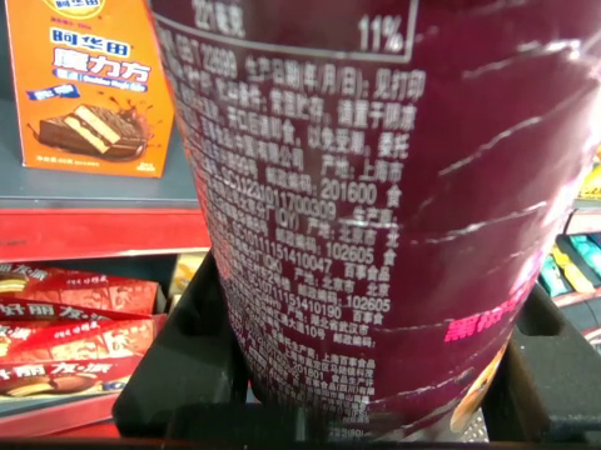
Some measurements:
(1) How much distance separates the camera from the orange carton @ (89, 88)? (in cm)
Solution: 29.0 cm.
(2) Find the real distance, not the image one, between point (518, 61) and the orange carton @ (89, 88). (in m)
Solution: About 0.312 m apart.
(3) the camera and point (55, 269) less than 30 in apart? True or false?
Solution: true
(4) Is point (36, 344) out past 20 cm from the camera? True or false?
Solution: true
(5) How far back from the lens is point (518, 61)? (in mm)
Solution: Maybe 38 mm.
